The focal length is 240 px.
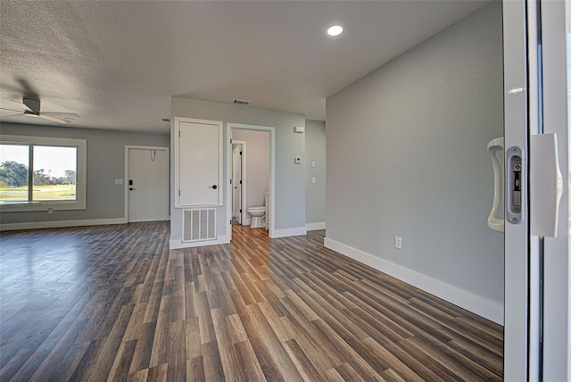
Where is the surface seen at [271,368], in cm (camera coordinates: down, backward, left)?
(97, -131, 8)

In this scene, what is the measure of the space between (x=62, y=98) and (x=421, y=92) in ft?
16.3

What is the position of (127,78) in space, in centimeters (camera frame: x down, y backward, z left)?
(-142, -305, 201)

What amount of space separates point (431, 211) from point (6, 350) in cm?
323

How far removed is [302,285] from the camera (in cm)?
238

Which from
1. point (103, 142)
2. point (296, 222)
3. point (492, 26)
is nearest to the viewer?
point (492, 26)

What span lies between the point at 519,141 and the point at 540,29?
0.23 meters

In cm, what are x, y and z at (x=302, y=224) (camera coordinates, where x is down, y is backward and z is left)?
(65, -466, -32)

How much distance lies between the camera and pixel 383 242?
8.81 feet

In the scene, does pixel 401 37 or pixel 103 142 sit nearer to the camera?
pixel 401 37

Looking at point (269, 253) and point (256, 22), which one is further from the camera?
point (269, 253)

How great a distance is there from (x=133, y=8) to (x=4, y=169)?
18.8ft

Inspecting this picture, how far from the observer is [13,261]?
123 inches

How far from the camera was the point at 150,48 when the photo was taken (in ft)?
7.73

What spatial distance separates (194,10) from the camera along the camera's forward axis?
184 centimetres

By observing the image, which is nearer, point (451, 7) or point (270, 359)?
point (270, 359)

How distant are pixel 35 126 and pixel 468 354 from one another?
26.1 feet

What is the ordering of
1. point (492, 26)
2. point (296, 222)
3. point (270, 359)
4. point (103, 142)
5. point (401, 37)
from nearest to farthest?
point (270, 359) < point (492, 26) < point (401, 37) < point (296, 222) < point (103, 142)

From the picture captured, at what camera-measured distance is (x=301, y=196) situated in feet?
15.3

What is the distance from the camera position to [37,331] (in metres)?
1.65

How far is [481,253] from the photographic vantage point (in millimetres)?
1833

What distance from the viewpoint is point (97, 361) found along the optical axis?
54.1 inches

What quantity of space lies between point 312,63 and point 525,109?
2.48 metres
